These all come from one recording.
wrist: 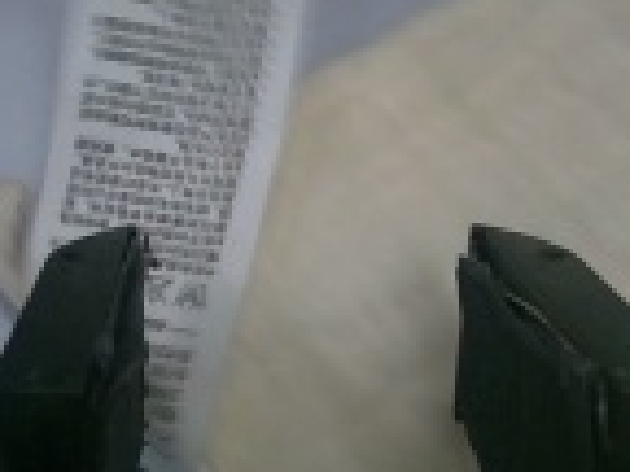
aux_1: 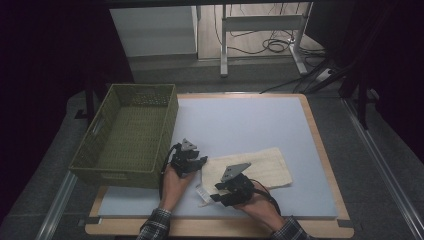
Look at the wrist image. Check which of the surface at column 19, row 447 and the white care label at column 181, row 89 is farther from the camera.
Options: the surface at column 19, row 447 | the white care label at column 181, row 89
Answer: the white care label at column 181, row 89
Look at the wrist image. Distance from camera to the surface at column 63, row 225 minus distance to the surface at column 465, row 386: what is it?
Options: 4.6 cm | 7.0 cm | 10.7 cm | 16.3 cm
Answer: 4.6 cm
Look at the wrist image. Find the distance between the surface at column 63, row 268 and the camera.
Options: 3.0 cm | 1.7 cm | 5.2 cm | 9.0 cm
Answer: 9.0 cm
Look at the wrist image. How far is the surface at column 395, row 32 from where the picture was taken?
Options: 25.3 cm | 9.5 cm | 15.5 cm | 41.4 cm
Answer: 15.5 cm
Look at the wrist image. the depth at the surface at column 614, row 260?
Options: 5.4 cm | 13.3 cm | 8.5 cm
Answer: 13.3 cm
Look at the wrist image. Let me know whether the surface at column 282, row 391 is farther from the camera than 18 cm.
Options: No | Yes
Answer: No
